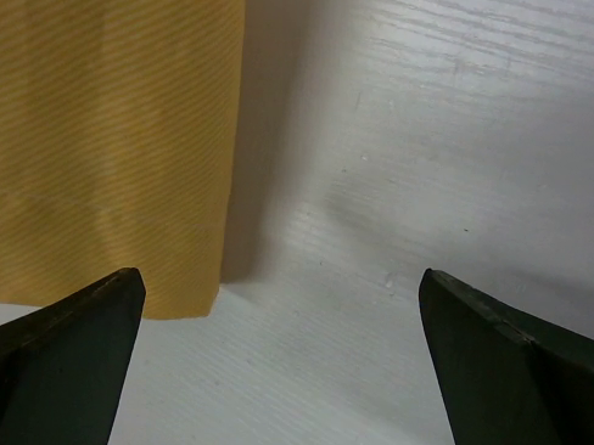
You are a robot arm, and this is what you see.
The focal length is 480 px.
Depth reading at pixel x=308, y=268 in mm? Roughly is fine. Digits only. Answer: 204
Report the point-to-point distance between pixel x=472, y=229 and pixel x=405, y=112. [mm] Roughly is fine. Digits only. Answer: 48
What is the distance between the camera and pixel x=405, y=112 in mm? Roughly is fine. Digits only. Answer: 173
Of pixel x=157, y=133 and pixel x=374, y=373, which has the smaller depth? Answer: pixel x=157, y=133
So which is further, pixel x=424, y=433 or pixel x=438, y=120? Answer: pixel x=424, y=433
Please tell me the depth of pixel x=472, y=229 as seen from the camera. [mm] Roughly is fine. Digits only. Answer: 172
Say how far pixel x=157, y=133 is from pixel x=438, y=120. [mm] Roughly is fine. Digits only. Answer: 96
What is the direct line distance between pixel x=374, y=373 and pixel x=308, y=268 in mm? Roughly is fine. Digits only. Answer: 52
